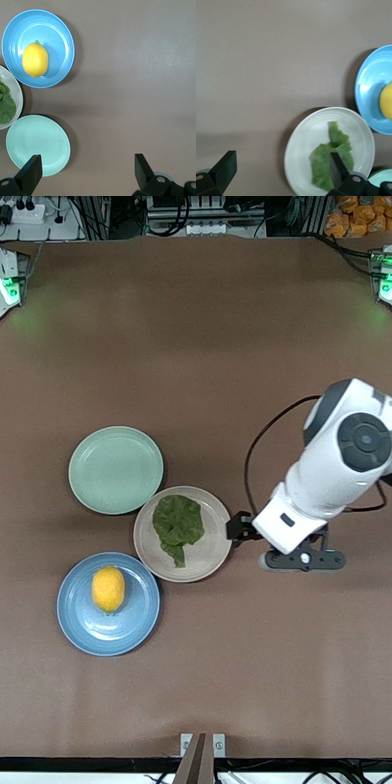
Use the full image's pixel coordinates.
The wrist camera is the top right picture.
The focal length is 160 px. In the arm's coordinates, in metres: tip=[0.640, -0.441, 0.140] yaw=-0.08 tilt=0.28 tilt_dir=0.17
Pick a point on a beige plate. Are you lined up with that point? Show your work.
Beige plate: at (304, 147)
Going straight down, the gripper lands at: (267, 131)
Offset right in the image: about 0.071 m
Offset up in the image: about -0.036 m
Image right, in the arm's axes = (cos(yaw), sin(yaw)) = (cos(-0.08), sin(-0.08)) = (0.997, -0.080)
Image up, in the arm's axes = (-sin(yaw), cos(yaw)) = (0.080, 0.997)
Move = offset right * image right + offset up * image up = 0.071 * (0.997, -0.080) + (-0.036) * (0.080, 0.997) = (0.068, -0.042) m
Target = tip + move = (0.640, -0.441) + (0.068, -0.042) = (0.708, -0.483) m
Distance to move = sqrt(0.068^2 + (-0.042)^2) = 0.080 m
Lined up (within 0.02 m)? 0.080 >= 0.02, so no
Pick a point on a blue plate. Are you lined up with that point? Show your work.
Blue plate: at (369, 82)
Going straight down, the gripper lands at: (267, 131)
Offset right in the image: about 0.227 m
Offset up in the image: about 0.094 m
Image right, in the arm's axes = (cos(yaw), sin(yaw)) = (cos(-0.08), sin(-0.08)) = (0.997, -0.080)
Image up, in the arm's axes = (-sin(yaw), cos(yaw)) = (0.080, 0.997)
Move = offset right * image right + offset up * image up = 0.227 * (0.997, -0.080) + 0.094 * (0.080, 0.997) = (0.234, 0.076) m
Target = tip + move = (0.640, -0.441) + (0.234, 0.076) = (0.874, -0.365) m
Distance to move = sqrt(0.234^2 + 0.076^2) = 0.246 m
Lined up (within 0.02 m)? 0.246 >= 0.02, so no
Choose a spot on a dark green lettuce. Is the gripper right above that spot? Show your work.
Dark green lettuce: at (321, 165)
Going straight down, the gripper lands at: (267, 131)
Offset right in the image: about 0.104 m
Offset up in the image: about -0.076 m
Image right, in the arm's axes = (cos(yaw), sin(yaw)) = (cos(-0.08), sin(-0.08)) = (0.997, -0.080)
Image up, in the arm's axes = (-sin(yaw), cos(yaw)) = (0.080, 0.997)
Move = offset right * image right + offset up * image up = 0.104 * (0.997, -0.080) + (-0.076) * (0.080, 0.997) = (0.098, -0.084) m
Target = tip + move = (0.640, -0.441) + (0.098, -0.084) = (0.738, -0.525) m
Distance to move = sqrt(0.098^2 + (-0.084)^2) = 0.129 m
Lined up (within 0.02 m)? 0.129 >= 0.02, so no
